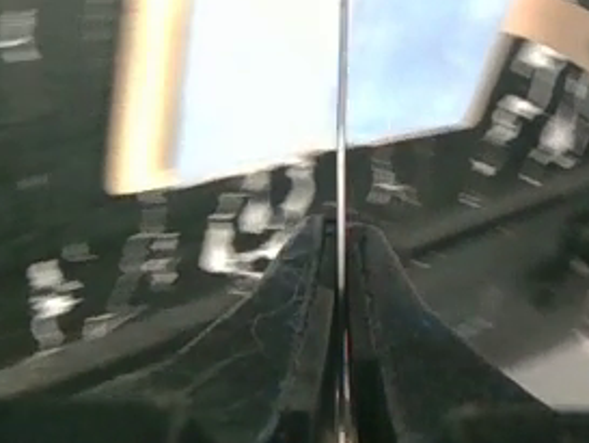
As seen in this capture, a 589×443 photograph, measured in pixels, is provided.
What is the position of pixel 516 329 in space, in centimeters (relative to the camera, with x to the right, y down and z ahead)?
(12.7, 6.1, 53.4)

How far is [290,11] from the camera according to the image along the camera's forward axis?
0.953ft

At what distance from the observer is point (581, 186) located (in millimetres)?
472

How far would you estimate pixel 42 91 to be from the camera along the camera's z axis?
0.272m

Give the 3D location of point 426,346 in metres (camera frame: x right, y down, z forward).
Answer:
(0.013, 0.012, 0.094)

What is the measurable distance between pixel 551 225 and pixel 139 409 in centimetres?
46.7

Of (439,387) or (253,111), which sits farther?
(253,111)

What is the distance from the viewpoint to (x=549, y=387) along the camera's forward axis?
0.611 metres

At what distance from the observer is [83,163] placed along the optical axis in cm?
29.6

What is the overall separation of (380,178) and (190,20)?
0.131 m

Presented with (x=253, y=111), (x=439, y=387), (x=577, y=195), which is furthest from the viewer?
(x=577, y=195)

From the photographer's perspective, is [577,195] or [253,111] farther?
[577,195]

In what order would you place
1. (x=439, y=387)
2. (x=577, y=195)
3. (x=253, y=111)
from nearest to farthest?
1. (x=439, y=387)
2. (x=253, y=111)
3. (x=577, y=195)

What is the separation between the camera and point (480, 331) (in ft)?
1.682

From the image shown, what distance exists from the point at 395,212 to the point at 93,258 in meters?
0.136

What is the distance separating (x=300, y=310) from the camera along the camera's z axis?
10.5 cm

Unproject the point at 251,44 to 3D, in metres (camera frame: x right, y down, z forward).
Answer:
(-0.013, -0.056, 0.291)

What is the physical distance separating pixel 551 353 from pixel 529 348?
1.15 inches

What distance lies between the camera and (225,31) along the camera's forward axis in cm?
28.3

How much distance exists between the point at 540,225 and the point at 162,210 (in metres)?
0.226

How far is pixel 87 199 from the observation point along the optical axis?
0.307 meters

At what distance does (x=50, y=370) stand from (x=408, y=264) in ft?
0.549
